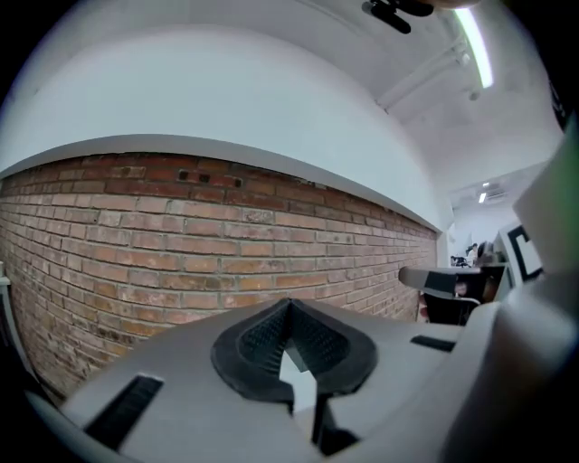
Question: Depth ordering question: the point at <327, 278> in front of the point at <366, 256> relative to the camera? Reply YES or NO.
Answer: YES

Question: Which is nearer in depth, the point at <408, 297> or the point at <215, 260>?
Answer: the point at <215, 260>

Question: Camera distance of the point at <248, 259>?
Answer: around 448 millimeters

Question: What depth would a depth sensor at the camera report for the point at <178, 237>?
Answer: around 363 millimeters

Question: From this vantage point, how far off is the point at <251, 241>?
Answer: around 460 millimeters

